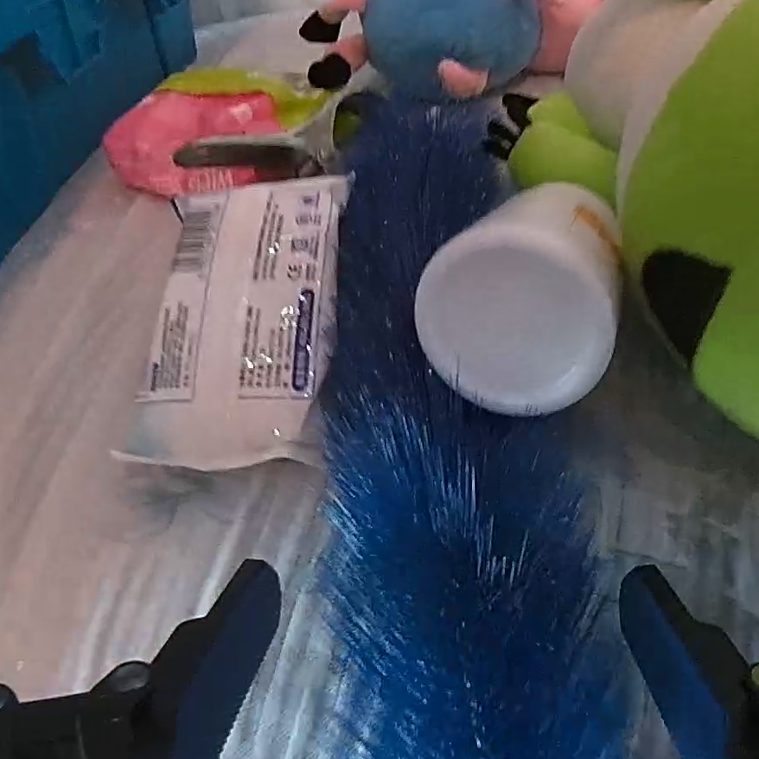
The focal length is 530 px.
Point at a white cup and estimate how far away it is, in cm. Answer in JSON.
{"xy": [516, 302], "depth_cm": 10.2}
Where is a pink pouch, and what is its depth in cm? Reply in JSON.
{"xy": [196, 130], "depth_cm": 19.8}
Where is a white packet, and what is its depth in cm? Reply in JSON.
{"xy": [248, 311], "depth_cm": 14.5}
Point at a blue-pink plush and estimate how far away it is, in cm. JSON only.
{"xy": [456, 26], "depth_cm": 21.4}
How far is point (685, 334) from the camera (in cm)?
10.6
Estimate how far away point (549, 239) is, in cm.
9.6
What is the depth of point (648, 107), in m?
0.097
